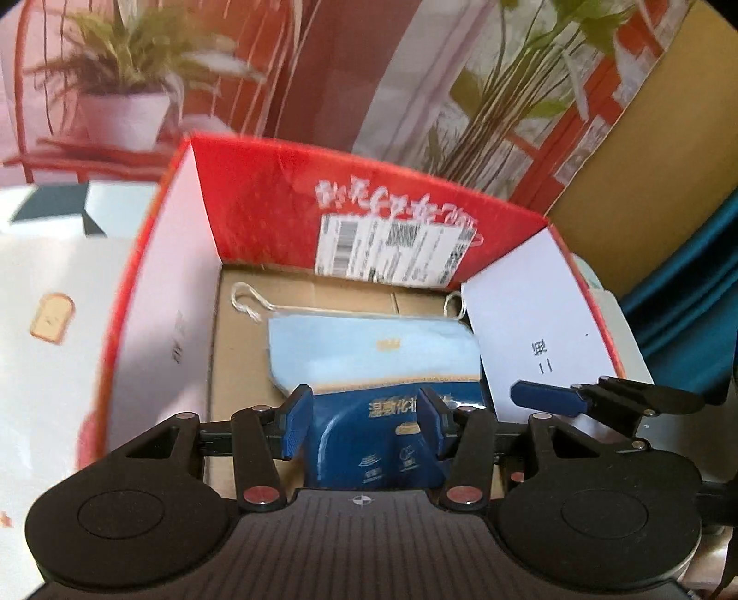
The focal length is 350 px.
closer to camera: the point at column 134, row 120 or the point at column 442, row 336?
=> The point at column 134, row 120 and the point at column 442, row 336 differ in depth, and the closer of them is the point at column 442, row 336.
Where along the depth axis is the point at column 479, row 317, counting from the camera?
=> The z-distance from the camera to the point at column 479, row 317 is 0.317 m.
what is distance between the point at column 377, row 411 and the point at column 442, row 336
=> The distance separating the point at column 377, row 411 and the point at column 442, row 336 is roughly 0.106 m.
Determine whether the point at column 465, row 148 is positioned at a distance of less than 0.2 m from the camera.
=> no
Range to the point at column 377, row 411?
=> From where the picture was taken, the point at column 377, row 411 is about 0.195 m away.
